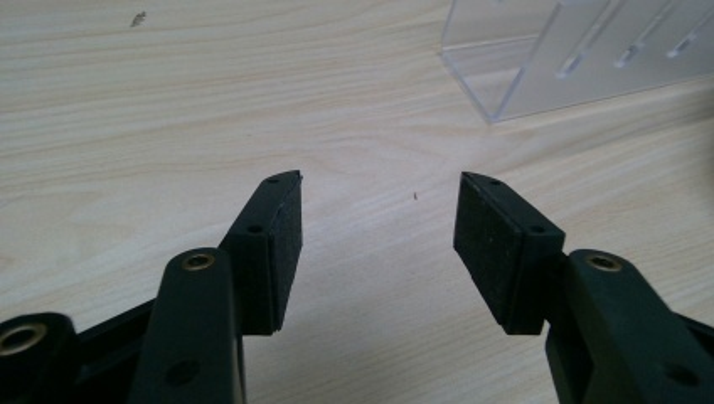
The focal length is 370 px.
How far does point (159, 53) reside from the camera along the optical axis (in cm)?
20.5

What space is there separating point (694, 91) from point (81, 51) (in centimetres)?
37.3

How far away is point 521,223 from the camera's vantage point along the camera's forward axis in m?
0.079

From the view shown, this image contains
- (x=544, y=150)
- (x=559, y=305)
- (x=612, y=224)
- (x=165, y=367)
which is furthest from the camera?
(x=544, y=150)

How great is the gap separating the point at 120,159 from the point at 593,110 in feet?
0.841

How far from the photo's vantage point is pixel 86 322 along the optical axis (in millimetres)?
128

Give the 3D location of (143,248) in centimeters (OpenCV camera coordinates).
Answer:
(-8.5, 1.8, 14.5)

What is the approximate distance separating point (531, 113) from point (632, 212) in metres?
0.072

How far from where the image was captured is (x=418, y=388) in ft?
0.422

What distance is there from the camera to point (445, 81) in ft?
0.710

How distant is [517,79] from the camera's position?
17.4cm

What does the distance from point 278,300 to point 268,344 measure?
60 millimetres

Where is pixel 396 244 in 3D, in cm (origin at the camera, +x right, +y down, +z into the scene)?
(1.7, 1.8, 15.7)

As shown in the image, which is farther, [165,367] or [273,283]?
[273,283]

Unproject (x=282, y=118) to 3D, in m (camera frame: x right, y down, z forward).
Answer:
(-0.039, -0.043, 0.188)

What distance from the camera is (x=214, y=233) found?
0.496 feet

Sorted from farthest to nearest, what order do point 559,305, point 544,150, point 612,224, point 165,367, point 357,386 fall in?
point 544,150
point 612,224
point 357,386
point 559,305
point 165,367

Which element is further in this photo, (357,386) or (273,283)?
(357,386)

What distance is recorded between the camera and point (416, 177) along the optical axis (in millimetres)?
177

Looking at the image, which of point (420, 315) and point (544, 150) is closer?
point (420, 315)

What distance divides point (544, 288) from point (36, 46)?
0.266 metres

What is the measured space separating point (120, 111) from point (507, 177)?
0.641 ft

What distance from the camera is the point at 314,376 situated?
127 millimetres
